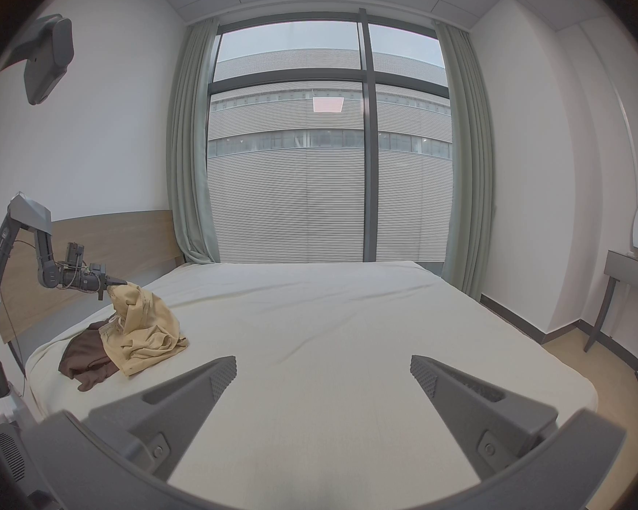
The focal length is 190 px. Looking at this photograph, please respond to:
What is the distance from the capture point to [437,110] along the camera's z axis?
4.175 feet

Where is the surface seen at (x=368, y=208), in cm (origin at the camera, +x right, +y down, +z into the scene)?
(39.5, -37.3, 146.9)

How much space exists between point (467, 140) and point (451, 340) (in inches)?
63.46

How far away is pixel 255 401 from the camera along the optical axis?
0.340 m

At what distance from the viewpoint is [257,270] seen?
1.287m

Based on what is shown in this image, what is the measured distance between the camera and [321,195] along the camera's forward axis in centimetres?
152.5

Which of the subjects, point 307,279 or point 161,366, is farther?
point 307,279

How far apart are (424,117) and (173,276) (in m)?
2.365

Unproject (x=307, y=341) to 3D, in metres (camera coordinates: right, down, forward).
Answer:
(-0.037, 0.269, 0.560)

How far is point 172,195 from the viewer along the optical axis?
1269 mm

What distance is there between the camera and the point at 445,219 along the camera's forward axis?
1.449m

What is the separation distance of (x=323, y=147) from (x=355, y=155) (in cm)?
27.6

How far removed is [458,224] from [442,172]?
1.554 ft

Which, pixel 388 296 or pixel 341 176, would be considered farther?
pixel 341 176

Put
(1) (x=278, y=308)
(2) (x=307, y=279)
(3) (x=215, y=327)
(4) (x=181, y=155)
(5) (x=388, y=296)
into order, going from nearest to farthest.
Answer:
(3) (x=215, y=327)
(1) (x=278, y=308)
(5) (x=388, y=296)
(2) (x=307, y=279)
(4) (x=181, y=155)

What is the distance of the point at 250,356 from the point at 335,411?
28.4cm

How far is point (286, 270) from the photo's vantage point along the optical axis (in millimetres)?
1276

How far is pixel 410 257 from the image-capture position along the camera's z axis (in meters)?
1.516

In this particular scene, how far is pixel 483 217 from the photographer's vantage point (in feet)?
4.179

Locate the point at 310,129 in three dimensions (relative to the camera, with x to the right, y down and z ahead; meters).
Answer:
(-0.073, -1.037, 1.407)

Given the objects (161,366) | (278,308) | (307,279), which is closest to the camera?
(161,366)

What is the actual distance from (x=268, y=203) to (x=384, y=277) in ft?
3.524

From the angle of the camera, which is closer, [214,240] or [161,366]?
[161,366]
